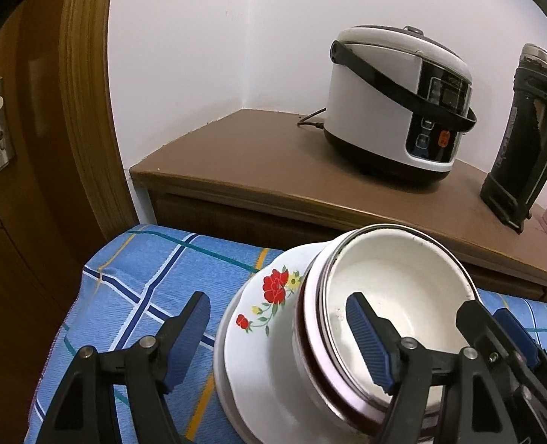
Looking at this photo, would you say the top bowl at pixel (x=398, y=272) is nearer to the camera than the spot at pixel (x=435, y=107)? yes
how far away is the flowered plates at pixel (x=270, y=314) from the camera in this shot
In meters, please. The flowered plates at pixel (x=270, y=314) sits about 0.145 m away.
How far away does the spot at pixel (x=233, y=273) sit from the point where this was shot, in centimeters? It's roughly 20.0 cm from the lens.
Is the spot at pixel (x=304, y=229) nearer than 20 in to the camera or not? yes
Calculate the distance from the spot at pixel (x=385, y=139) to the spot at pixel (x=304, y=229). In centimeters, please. Straight line: 13.9 cm.
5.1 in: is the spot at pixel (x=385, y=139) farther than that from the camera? yes
